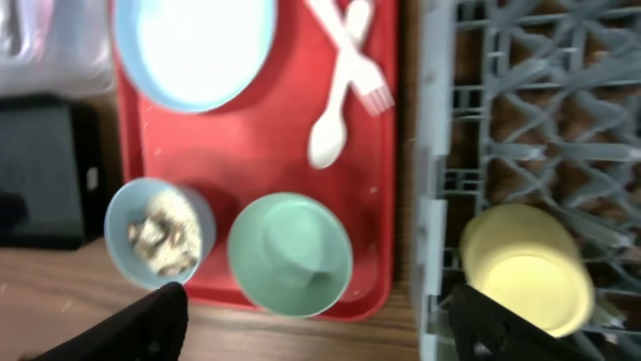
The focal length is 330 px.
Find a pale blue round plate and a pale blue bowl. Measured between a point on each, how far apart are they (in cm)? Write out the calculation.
Pale blue round plate: at (194, 43), depth ≈ 34.2 cm
Pale blue bowl: at (127, 206), depth ≈ 35.1 cm
Difference across the image ≈ 18.9 cm
Depth difference = 35.1 - 34.2 = 0.9 cm
Total distance = √(difference across the image² + depth difference²) = √(18.9² + 0.9²) = 18.9 cm
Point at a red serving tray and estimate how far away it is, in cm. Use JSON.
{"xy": [230, 150], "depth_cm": 35.1}
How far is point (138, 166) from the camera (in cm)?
37.9
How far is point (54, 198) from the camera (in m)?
0.419
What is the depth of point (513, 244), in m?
0.186
